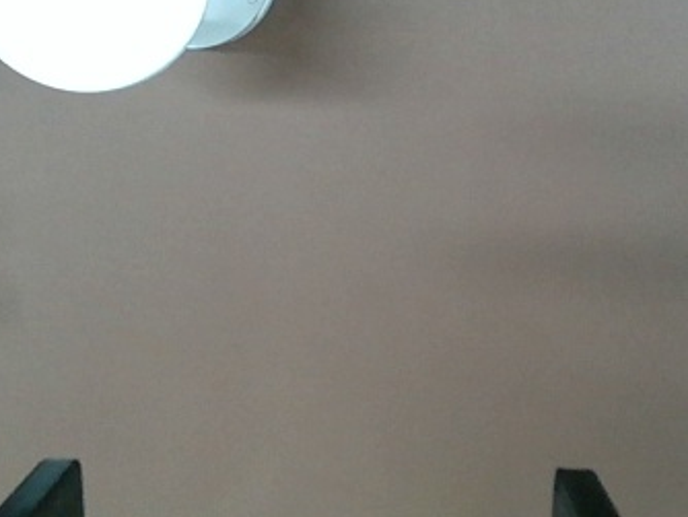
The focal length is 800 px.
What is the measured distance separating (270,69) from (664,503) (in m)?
0.495

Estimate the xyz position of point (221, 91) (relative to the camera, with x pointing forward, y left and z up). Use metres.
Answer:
(0.610, 0.094, 0.129)

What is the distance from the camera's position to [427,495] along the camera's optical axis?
2.314ft

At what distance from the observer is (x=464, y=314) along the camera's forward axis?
2.135 feet

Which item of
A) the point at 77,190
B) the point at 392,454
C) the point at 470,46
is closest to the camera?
the point at 470,46

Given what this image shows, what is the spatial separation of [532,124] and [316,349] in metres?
0.252

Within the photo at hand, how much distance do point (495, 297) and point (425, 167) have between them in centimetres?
12.1

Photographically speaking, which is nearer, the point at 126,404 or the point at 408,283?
the point at 408,283

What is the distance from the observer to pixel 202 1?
0.385m

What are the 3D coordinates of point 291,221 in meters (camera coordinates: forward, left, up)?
(0.637, 0.041, 0.030)

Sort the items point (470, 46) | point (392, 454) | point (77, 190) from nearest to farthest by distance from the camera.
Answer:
point (470, 46) → point (77, 190) → point (392, 454)

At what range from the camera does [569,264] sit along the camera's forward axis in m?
0.632

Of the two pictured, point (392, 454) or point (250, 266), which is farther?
point (392, 454)

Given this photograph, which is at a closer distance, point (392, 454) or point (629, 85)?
point (629, 85)

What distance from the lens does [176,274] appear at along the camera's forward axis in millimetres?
658

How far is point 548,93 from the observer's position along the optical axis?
59.2 cm

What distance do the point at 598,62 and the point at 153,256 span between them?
38.0 centimetres

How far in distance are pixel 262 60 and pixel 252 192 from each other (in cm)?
10.3

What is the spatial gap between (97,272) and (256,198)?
0.487ft

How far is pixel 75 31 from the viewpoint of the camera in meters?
0.378

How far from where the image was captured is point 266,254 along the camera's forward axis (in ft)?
2.125

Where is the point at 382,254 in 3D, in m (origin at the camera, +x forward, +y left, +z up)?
(0.640, -0.031, 0.004)

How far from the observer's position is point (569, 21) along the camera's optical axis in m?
0.575
